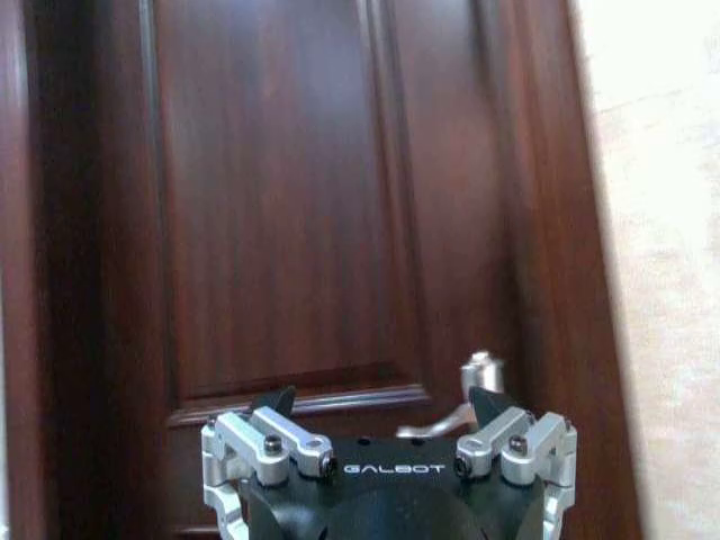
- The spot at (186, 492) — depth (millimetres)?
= 541
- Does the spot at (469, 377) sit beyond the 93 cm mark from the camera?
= No.
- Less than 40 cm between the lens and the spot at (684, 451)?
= Yes.
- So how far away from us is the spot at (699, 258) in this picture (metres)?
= 0.296
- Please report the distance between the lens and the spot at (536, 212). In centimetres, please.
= 32.4
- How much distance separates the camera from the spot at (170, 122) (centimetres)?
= 58.0
